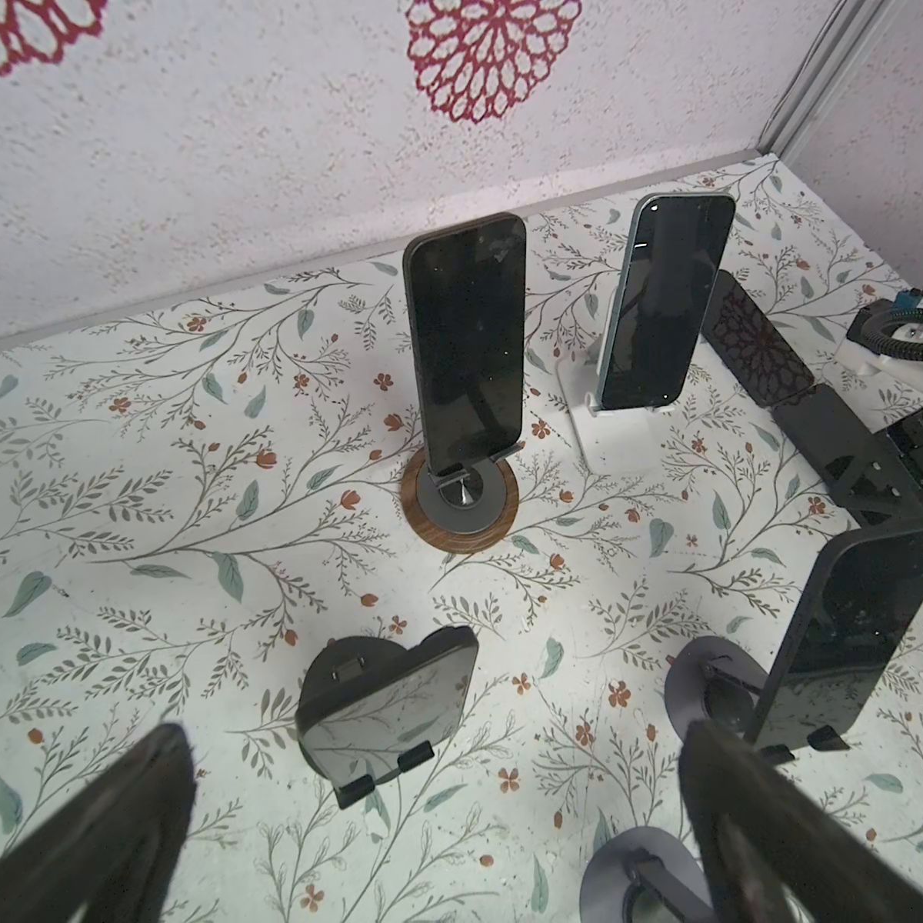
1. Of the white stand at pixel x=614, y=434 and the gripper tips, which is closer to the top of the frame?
the white stand at pixel x=614, y=434
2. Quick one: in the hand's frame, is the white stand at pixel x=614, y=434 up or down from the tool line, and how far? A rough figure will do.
down 95 mm
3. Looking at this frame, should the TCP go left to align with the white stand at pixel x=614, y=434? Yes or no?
no
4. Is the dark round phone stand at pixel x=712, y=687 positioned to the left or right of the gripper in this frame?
right
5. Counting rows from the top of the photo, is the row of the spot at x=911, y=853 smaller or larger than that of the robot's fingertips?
larger
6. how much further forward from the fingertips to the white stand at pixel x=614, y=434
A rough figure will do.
342 mm
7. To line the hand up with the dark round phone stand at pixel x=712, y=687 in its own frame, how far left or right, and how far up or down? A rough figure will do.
right 190 mm / down 209 mm
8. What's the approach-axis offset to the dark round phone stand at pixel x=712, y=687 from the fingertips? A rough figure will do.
191 mm
